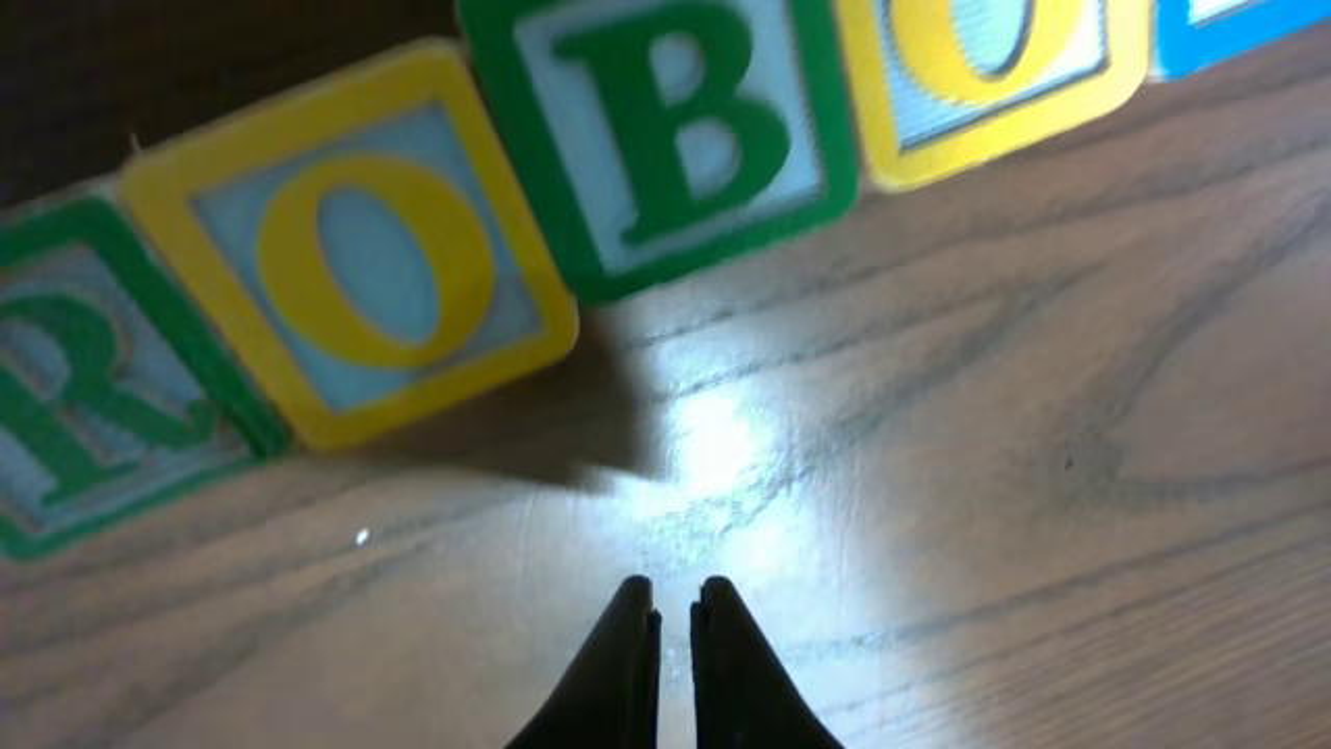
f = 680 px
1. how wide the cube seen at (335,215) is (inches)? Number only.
1.2
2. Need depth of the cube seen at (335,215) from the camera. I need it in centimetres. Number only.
5.8
